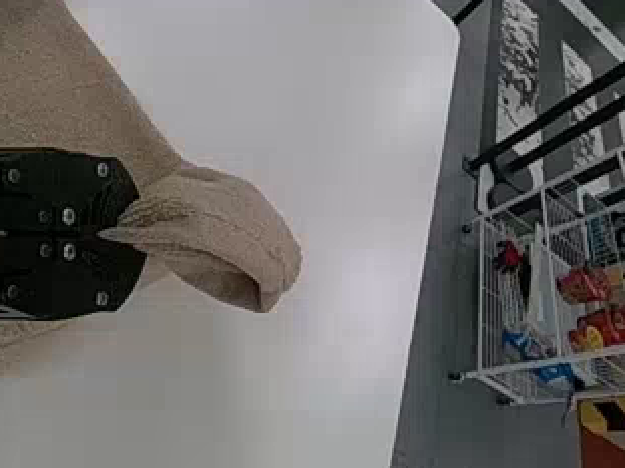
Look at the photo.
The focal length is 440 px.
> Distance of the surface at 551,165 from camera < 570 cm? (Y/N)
Y
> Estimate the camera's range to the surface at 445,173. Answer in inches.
~80.4 in
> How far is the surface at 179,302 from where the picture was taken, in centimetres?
~31.1 cm
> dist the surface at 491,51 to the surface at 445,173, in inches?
~55.0 in
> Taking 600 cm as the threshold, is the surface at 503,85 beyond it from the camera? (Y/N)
N
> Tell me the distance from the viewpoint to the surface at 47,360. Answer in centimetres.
~25.2 cm
